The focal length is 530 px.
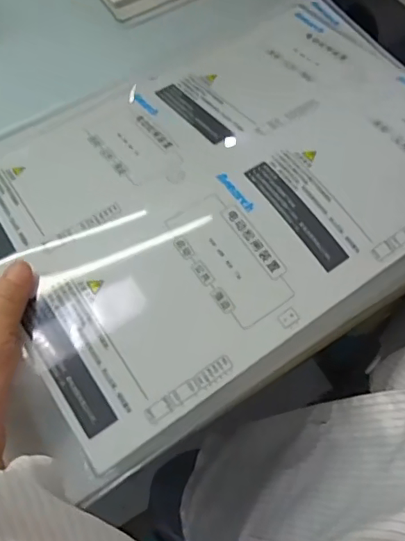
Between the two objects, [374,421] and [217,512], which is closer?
[374,421]

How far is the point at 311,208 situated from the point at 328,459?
0.611ft

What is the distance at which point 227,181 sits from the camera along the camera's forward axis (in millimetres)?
383

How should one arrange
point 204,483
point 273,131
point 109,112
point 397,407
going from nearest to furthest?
point 397,407
point 273,131
point 109,112
point 204,483

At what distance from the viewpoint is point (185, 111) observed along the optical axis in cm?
44.0

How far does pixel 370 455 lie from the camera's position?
35.3 centimetres

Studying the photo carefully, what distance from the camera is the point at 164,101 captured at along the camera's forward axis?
0.456 metres

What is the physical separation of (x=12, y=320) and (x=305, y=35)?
0.362 m

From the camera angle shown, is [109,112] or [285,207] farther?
[109,112]

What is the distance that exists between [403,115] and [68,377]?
31.0 cm

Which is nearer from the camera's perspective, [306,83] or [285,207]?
[285,207]

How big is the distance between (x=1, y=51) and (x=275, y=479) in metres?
0.488

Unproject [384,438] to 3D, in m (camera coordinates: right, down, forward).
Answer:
(0.121, 0.111, 0.345)

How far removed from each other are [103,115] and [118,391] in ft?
0.791

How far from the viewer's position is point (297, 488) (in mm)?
409

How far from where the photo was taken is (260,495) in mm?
451

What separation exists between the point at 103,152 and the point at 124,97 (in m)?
0.075

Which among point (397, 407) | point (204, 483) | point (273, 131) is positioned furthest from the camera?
point (204, 483)

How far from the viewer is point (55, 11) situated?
0.559m

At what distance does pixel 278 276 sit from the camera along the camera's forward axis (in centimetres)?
34.9

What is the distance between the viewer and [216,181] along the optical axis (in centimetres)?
38.5

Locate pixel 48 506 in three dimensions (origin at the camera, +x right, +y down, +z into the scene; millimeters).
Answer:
(-76, 117, 275)

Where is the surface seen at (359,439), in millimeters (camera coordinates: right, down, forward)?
(111, 118, 368)
